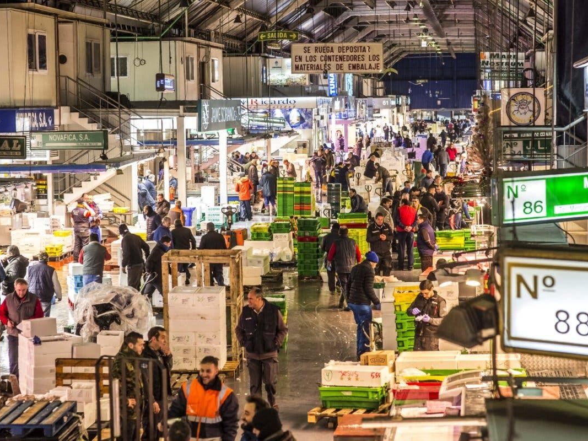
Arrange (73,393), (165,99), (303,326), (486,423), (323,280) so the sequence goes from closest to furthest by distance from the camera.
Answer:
(486,423) < (73,393) < (303,326) < (323,280) < (165,99)

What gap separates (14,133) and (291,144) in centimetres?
2068

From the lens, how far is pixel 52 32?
80.7 ft

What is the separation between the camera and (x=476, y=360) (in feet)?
33.0

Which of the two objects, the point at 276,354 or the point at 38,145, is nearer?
the point at 276,354

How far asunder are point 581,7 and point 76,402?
33.0 feet

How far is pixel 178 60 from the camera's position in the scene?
3197cm

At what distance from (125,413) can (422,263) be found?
12.1 m

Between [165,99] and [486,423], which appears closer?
[486,423]

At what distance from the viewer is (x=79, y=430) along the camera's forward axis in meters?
8.44

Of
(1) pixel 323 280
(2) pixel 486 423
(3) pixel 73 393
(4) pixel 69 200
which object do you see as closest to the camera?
(2) pixel 486 423

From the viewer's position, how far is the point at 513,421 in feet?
13.8

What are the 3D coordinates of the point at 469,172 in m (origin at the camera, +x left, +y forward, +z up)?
(-4.97, 27.64, 1.35)

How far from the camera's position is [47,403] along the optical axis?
8.38 metres

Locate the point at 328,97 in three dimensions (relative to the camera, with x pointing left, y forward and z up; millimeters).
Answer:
(-1359, 38139, 4801)

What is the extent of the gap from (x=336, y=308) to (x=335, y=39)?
124 feet

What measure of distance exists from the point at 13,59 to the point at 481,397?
59.4 ft

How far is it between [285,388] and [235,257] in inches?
70.7

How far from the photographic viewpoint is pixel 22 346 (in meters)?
10.7

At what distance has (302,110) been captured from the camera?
41818 millimetres

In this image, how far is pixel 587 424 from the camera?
13.8 ft

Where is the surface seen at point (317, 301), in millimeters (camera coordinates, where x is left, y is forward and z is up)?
(-398, 16754, -1389)
